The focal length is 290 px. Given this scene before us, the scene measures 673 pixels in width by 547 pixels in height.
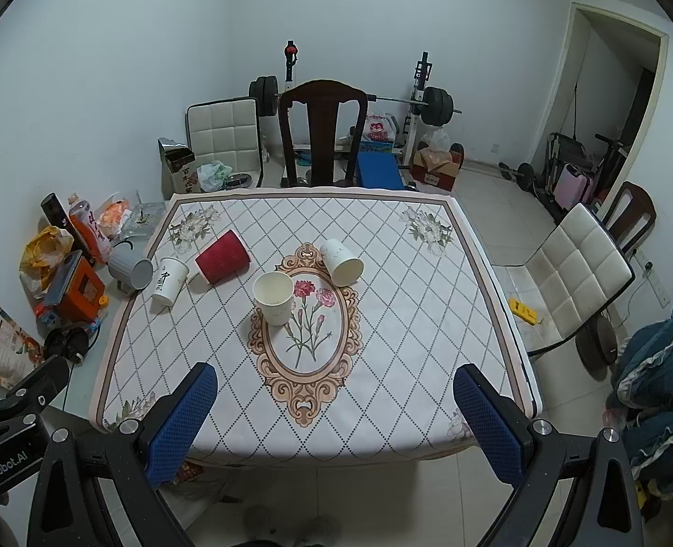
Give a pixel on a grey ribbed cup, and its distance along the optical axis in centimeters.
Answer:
[132,267], 52.5 centimeters

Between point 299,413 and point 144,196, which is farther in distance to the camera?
point 144,196

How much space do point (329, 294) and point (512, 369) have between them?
43.6 cm

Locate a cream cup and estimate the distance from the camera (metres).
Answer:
(272, 296), 0.494 metres

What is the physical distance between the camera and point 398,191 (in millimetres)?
876

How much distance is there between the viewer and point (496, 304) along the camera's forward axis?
0.61 meters

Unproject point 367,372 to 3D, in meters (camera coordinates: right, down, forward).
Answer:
(0.056, 0.179, 0.496)

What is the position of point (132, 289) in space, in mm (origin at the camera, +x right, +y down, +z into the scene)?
(-487, 34, 554)

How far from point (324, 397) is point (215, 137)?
145.7 cm

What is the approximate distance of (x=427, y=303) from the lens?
60.4 cm

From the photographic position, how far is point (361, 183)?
6.094 feet

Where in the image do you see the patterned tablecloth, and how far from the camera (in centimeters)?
[406,339], 54.4 centimeters

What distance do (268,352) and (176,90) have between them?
140.2 centimetres

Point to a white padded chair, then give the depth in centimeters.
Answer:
[572,275], 85.4 centimeters

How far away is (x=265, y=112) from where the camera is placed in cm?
184.9

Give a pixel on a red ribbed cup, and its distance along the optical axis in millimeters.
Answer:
[223, 262], 574 millimeters

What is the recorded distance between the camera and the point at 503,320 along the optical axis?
582mm

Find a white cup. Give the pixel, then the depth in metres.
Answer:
[341, 262], 0.571 metres

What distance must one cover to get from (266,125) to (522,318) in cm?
233.1

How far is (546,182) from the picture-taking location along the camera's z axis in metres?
2.37

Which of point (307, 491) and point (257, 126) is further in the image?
point (257, 126)

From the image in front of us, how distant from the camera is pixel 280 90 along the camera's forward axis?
1912 mm

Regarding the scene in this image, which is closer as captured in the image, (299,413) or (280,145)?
(299,413)
